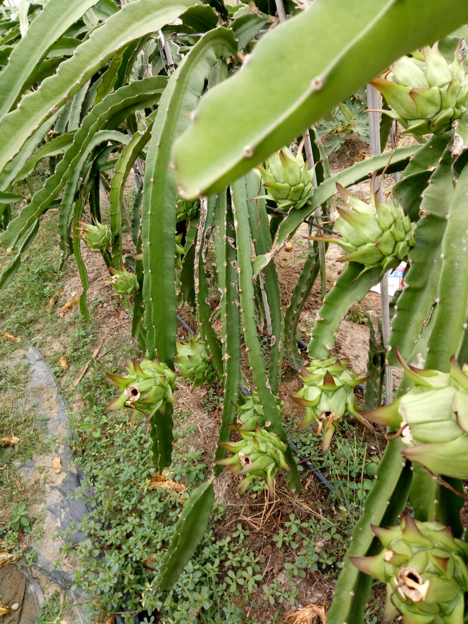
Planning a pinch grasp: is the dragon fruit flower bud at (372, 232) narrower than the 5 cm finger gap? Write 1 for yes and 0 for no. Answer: 0
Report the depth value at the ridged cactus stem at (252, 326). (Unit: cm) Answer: 61.3 cm.
